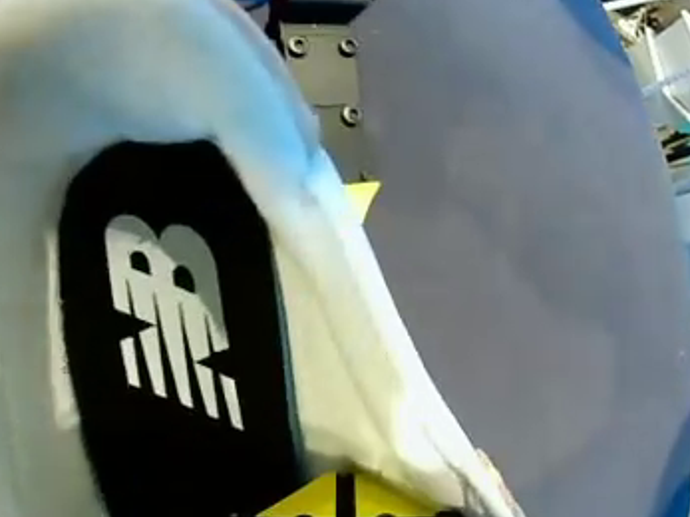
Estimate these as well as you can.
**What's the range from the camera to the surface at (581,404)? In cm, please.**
Approximately 18.7 cm.

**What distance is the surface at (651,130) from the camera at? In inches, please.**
Approximately 9.9 in.

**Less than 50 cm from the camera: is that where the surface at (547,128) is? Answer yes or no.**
Yes.

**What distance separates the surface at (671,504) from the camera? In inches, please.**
Approximately 8.2 in.

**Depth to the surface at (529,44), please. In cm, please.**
Approximately 21.9 cm.

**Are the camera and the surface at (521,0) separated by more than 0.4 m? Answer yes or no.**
No.

